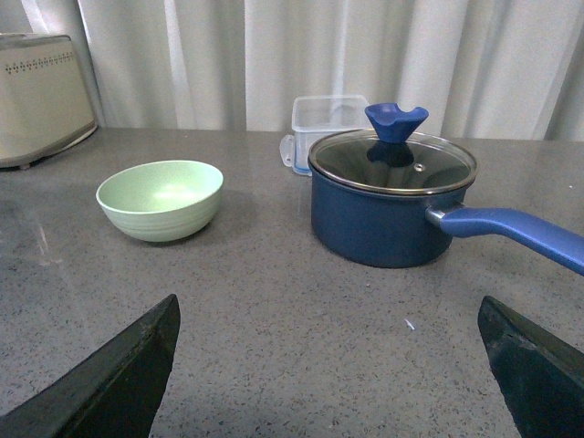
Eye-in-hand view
Tell me whether the green bowl at pixel (161, 201) sits left of the fingers.
[A] No
[B] Yes
=> B
If the hand keeps moving straight where it points, how far until the fingertips are level with the green bowl at pixel (161, 201)?
[A] 0.24 m
[B] 0.34 m
=> B
